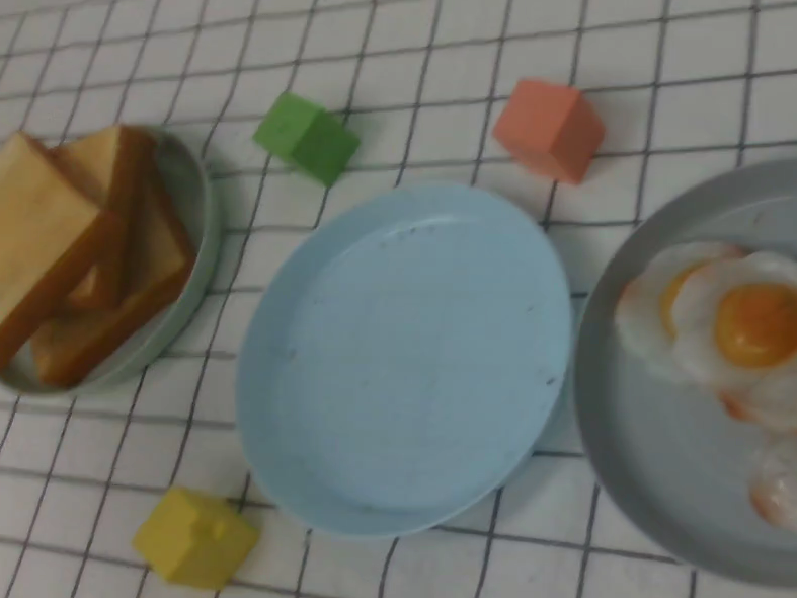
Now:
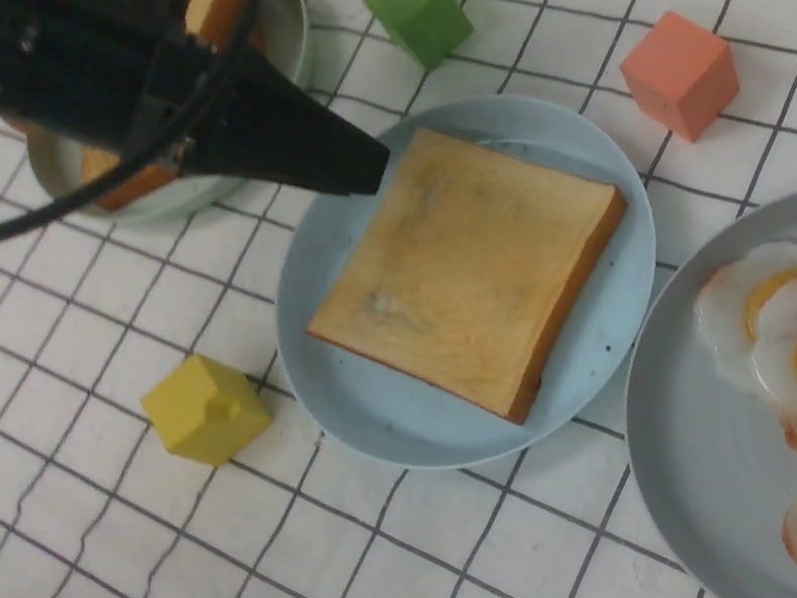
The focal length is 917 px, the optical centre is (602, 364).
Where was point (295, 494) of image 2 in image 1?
[296, 596]
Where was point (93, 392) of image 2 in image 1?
[88, 555]
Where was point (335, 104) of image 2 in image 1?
[252, 239]
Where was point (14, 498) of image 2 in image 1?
out of view
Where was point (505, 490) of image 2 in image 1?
[490, 535]
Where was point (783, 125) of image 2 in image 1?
[651, 149]
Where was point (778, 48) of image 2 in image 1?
[629, 87]
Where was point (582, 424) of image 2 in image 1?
[543, 455]
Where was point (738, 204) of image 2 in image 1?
[630, 224]
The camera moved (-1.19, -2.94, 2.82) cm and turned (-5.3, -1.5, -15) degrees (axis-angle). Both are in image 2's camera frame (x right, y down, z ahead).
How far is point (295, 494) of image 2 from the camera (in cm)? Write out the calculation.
Same point in image 1: (296, 596)
Lens distortion: small
With the camera's turn undone = (296, 596) rotated by (5.3, 1.5, 15) degrees = (289, 426)
Disparity in y = 426 - 494 = -68 px
Pixels from centre = 426 - 364 = 62 px
Depth = (focal length × move down - pixels from centre × move ahead) / disparity = (917 × (-2.94) - 62 × 2.82) / (-68) = (-2695.98 - 174.84) / (-68) = -2870.82 / (-68) = 42.2 cm
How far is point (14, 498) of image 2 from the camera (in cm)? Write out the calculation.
Same point in image 1: out of view, so can't triangulate
Estimated depth ≈ 47.3 cm
